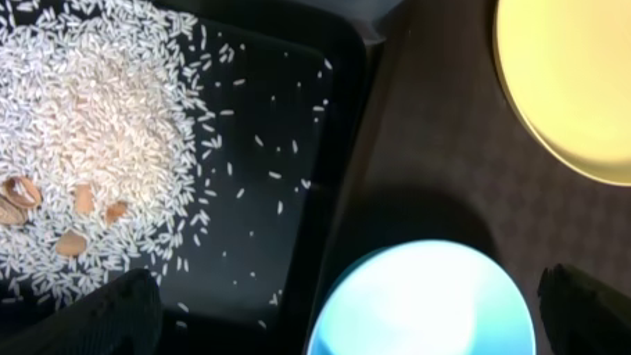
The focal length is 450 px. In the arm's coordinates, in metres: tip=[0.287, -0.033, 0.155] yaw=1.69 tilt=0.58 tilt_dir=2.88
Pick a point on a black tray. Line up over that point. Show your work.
Black tray: pixel (296, 229)
Going straight down, the gripper lands at: (276, 214)
Error right in the picture ≈ 0.011 m
Error up in the picture ≈ -0.008 m
Picture right, in the arm's axes = (cos(yaw), sin(yaw)) = (cos(1.69), sin(1.69)) = (-0.119, 0.993)
Picture up, in the arm's axes = (-sin(yaw), cos(yaw)) = (-0.993, -0.119)
Move = error right × picture right + error up × picture up = 0.011 × (-0.119, 0.993) + (-0.008) × (-0.993, -0.119) = (0.007, 0.012) m
New position = tip + move = (0.287, -0.033) + (0.007, 0.012) = (0.294, -0.021) m
Length of the move = √(0.007² + 0.012²) = 0.014 m
Lined up already (within 0.02 m)? 0.014 < 0.02, so yes
